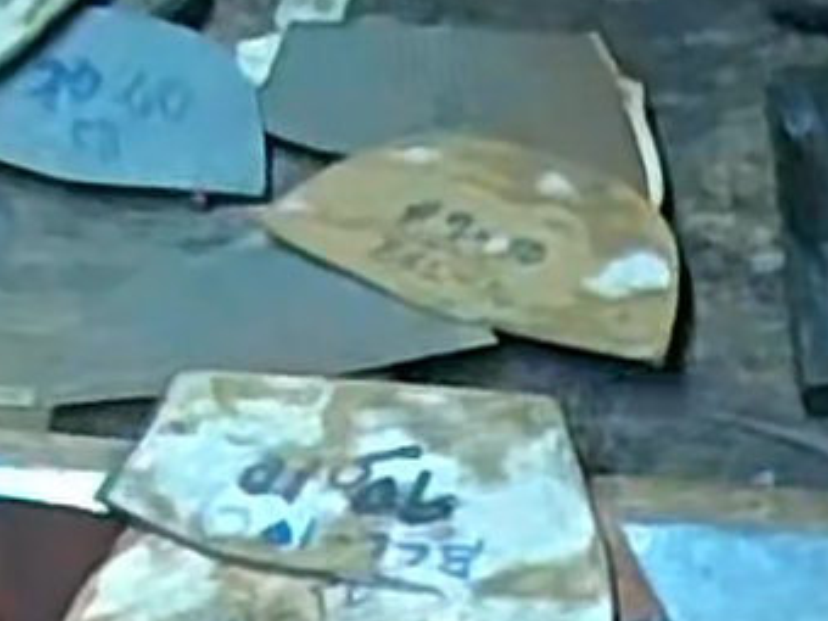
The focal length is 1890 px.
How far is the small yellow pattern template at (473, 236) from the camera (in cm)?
61.5
